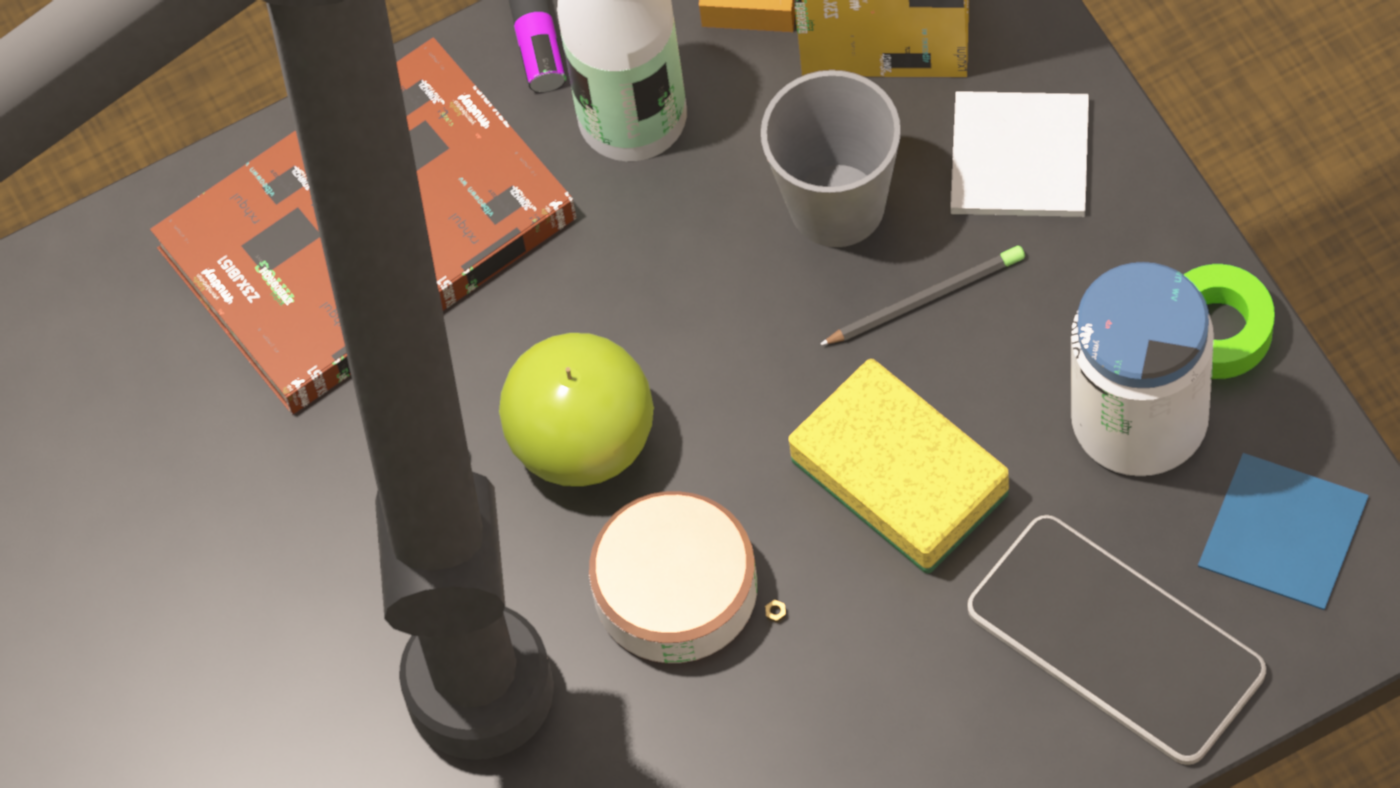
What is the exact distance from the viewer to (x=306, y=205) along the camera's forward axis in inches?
99.89

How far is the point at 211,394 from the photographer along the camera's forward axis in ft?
8.254

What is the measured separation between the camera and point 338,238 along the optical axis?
6.378 ft

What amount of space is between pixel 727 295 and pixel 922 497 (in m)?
0.172

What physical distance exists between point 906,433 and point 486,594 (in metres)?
0.300

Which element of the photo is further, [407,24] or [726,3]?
[407,24]

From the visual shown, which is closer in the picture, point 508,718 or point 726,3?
point 508,718

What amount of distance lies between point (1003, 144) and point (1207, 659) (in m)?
0.319

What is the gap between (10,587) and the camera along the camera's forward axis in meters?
2.474

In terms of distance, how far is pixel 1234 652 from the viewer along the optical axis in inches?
94.52

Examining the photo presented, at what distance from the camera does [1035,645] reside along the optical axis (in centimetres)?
241.0

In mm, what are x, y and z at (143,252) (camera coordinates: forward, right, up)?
(2557, -302, 77)

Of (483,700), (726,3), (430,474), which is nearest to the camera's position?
(430,474)

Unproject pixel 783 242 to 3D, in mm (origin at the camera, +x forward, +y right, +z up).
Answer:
(2533, 45, 81)

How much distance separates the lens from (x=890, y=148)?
248.2cm

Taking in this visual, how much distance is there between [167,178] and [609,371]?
1.001 feet

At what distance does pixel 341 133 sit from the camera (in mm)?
1860
